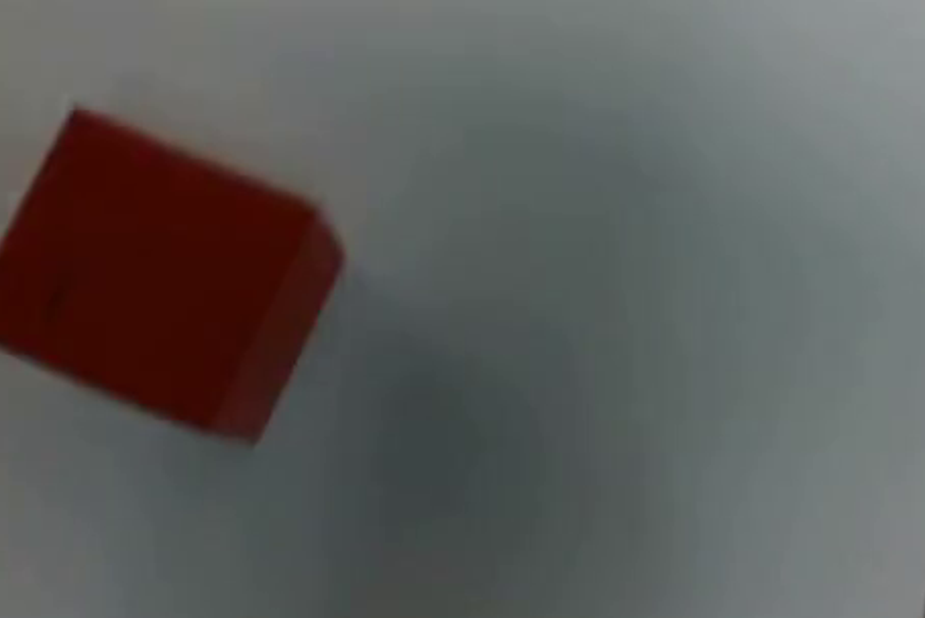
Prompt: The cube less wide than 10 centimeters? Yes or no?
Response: Yes

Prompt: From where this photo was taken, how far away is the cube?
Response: 23.6 centimeters

